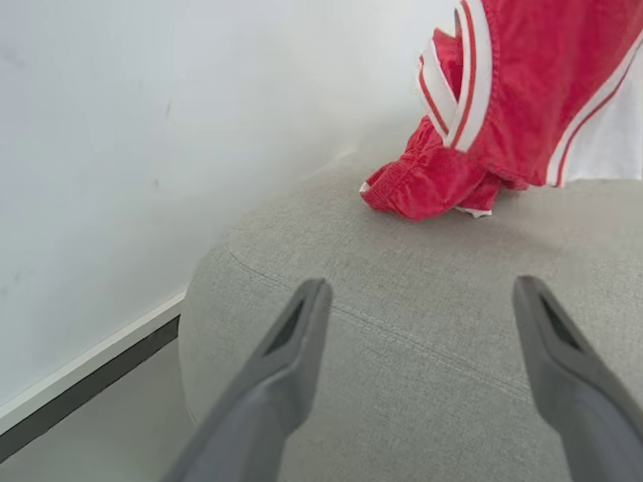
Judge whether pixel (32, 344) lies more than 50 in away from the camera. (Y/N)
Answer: N
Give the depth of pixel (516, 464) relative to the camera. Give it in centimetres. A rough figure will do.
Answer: Around 28 cm
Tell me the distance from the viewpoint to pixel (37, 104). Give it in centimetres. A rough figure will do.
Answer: Around 49 cm
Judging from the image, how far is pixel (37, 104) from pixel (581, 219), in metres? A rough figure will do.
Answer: Around 0.54 m
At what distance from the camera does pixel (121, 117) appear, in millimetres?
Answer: Around 562 mm
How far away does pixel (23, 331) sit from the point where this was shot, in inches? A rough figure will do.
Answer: Around 22 in
